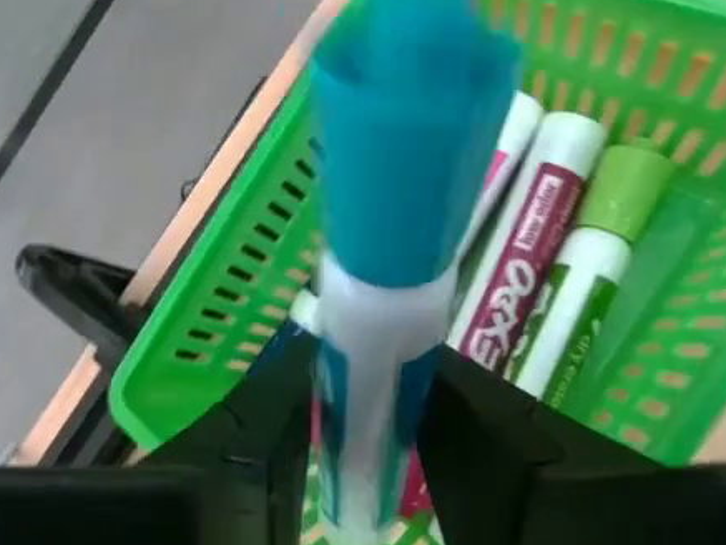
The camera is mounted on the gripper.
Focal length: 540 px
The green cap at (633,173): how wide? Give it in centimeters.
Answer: 1.6 cm
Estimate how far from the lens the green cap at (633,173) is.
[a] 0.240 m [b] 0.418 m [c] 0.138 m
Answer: [c] 0.138 m
